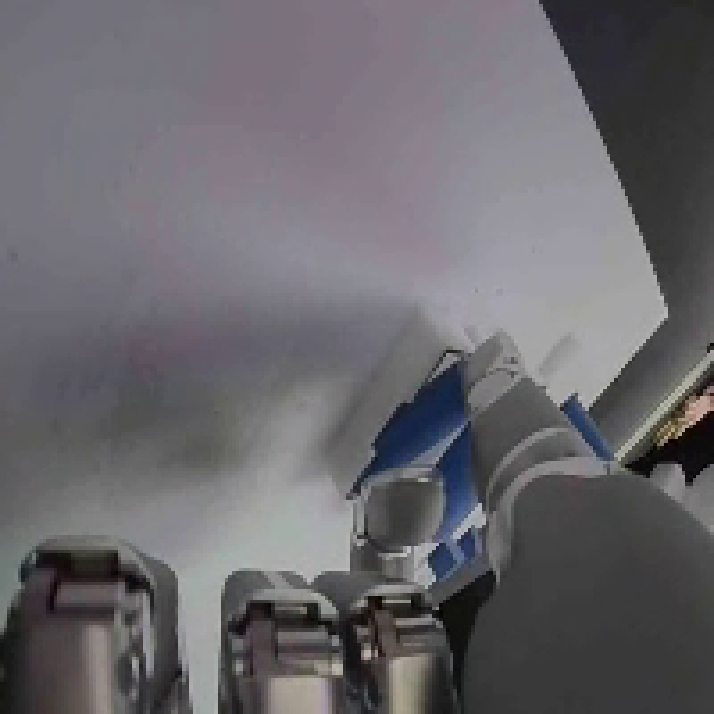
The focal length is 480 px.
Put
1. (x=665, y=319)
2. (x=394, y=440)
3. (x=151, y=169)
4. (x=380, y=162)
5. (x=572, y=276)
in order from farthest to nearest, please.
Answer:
(x=665, y=319) > (x=572, y=276) > (x=394, y=440) > (x=380, y=162) > (x=151, y=169)

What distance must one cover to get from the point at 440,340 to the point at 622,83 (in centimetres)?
8.3

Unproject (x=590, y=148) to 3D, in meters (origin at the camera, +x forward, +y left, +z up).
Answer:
(0.135, -0.068, 0.055)

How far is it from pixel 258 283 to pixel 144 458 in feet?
0.137

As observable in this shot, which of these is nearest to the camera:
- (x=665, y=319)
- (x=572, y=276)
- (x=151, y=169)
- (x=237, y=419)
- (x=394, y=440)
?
(x=151, y=169)

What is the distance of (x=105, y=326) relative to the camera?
0.270 ft

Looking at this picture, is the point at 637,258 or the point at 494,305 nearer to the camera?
the point at 494,305

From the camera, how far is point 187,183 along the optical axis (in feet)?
0.255

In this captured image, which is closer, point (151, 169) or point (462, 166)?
point (151, 169)

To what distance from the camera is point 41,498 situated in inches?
3.58

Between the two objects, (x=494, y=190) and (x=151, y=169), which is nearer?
(x=151, y=169)

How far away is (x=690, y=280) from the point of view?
0.312 meters

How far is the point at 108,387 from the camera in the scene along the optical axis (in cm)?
9.0

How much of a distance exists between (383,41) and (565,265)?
0.119 metres

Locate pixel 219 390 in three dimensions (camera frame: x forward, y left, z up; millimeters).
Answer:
(111, 32, -5)

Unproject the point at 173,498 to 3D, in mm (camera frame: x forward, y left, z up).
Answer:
(121, 49, -27)

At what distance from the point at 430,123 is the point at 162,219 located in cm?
5.4

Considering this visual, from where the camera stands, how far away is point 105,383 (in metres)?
0.089

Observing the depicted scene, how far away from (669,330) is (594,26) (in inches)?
13.93

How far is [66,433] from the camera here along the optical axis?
88 mm

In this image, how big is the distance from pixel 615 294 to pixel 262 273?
0.195 meters

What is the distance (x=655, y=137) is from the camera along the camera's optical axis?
154 millimetres

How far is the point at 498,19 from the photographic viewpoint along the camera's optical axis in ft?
0.294
